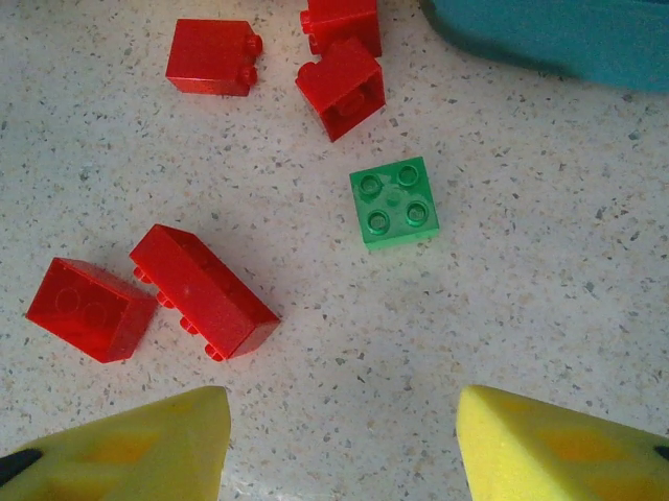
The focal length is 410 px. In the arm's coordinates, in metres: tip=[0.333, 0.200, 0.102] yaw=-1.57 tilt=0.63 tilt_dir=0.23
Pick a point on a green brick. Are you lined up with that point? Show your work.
Green brick: pixel (394, 201)
Spot straight below the gripper: (374, 363)
Error right in the picture ≈ 0.011 m
Error up in the picture ≈ 0.067 m
Picture right, in the arm's axes = (cos(yaw), sin(yaw)) = (cos(-1.57), sin(-1.57)) = (0.001, -1.000)
Picture up, in the arm's axes = (-sin(yaw), cos(yaw)) = (1.000, 0.001)
Move = error right × picture right + error up × picture up = 0.011 × (0.001, -1.000) + 0.067 × (1.000, 0.001) = (0.067, -0.011) m
New position = tip + move = (0.333, 0.200) + (0.067, -0.011) = (0.400, 0.189) m
Length of the move = √(0.067² + (-0.011)²) = 0.068 m
Lined up (within 0.02 m)? 0.068 ≥ 0.02, so no
